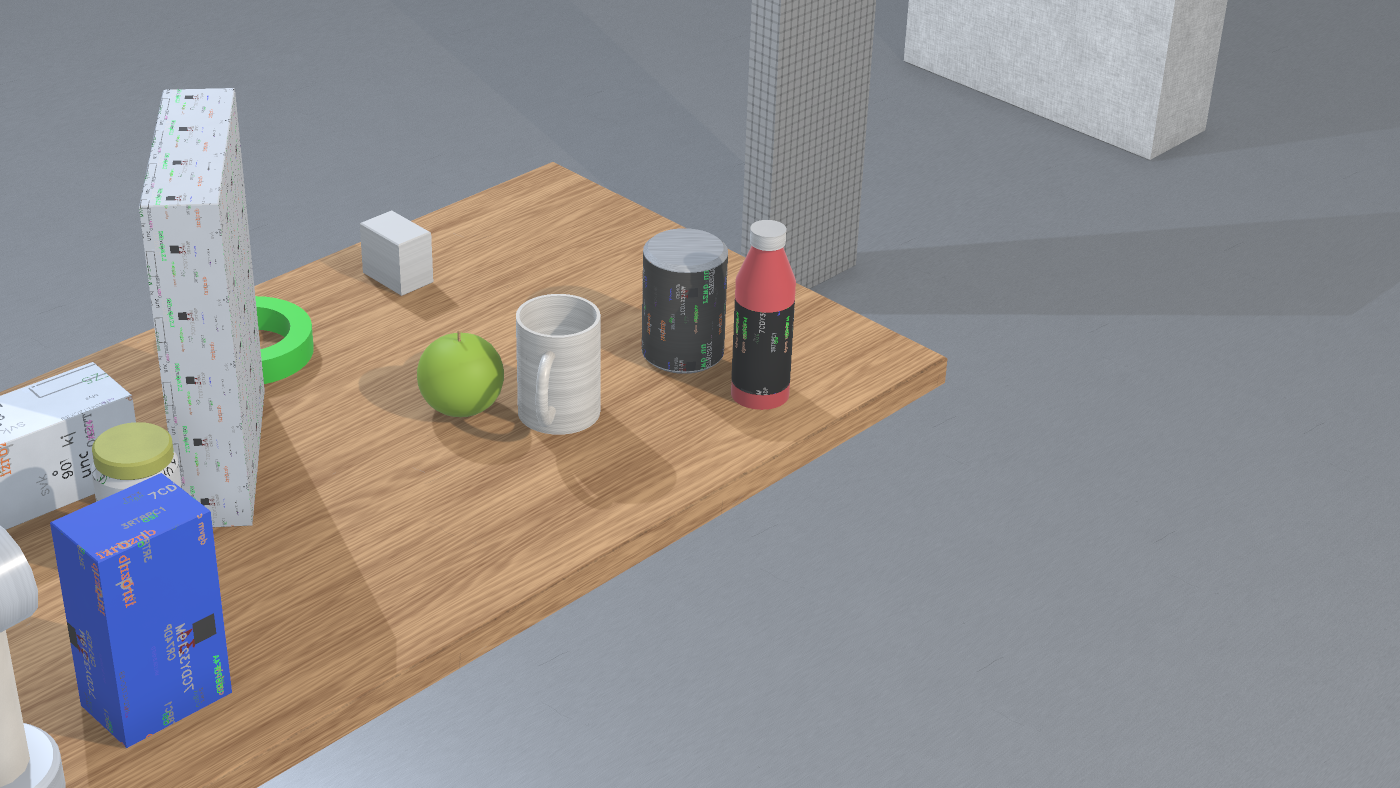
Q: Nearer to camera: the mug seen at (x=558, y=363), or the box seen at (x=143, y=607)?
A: the box
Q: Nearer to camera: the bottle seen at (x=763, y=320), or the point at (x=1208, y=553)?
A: the bottle seen at (x=763, y=320)
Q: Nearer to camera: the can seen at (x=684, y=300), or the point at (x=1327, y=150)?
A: the can seen at (x=684, y=300)
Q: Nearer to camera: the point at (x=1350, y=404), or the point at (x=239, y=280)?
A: the point at (x=239, y=280)
